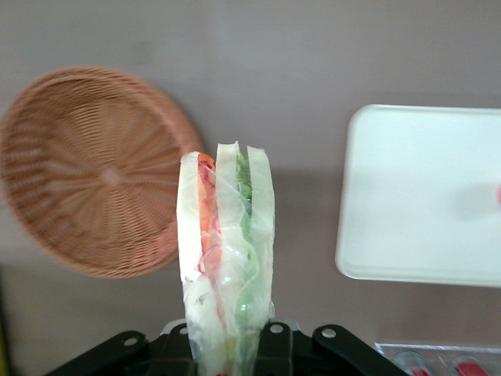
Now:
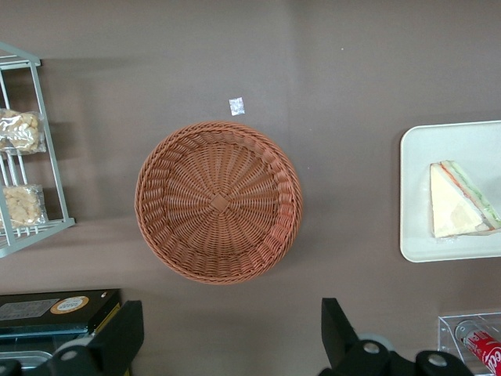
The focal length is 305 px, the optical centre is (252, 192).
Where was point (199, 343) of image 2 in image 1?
[90, 338]
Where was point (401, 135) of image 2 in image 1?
[352, 112]
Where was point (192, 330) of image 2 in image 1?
[83, 323]
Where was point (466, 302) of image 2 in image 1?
[410, 330]
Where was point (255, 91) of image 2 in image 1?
[166, 34]
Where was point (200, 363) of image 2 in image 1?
hidden
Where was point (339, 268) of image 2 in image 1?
hidden
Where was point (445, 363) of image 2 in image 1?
on the gripper
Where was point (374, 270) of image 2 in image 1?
[303, 280]
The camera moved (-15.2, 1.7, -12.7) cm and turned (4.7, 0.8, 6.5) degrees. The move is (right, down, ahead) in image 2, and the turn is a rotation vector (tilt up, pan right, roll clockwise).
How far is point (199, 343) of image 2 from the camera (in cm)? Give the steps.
Match in image 1: (90, 338)
Lens distortion: small
Corrected for the turn = (90, 338) rotated by (-4.7, -0.8, -6.5) degrees = (97, 390)
Shift in x = 97 − 199 = -102 px
Pixels from centre = 97 − 252 = -155 px
Depth = (focal length × move right − pixels from centre × move ahead) ÷ shift = (305 × (-15.2) − (-155) × (-12.7)) ÷ (-102) = (-4636 − 1968.5) ÷ (-102) = -6604.5 ÷ (-102) = 64.8 cm
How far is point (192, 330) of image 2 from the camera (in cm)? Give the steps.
Match in image 1: (83, 323)
Lens distortion: small
Corrected for the turn = (83, 323) rotated by (-4.7, -0.8, -6.5) degrees = (88, 375)
Shift in x = 88 − 192 = -104 px
Pixels from centre = 88 − 252 = -164 px
Depth = (focal length × move right − pixels from centre × move ahead) ÷ shift = (305 × (-15.2) − (-164) × (-12.7)) ÷ (-104) = (-4636 − 2082.8) ÷ (-104) = -6718.8 ÷ (-104) = 64.6 cm
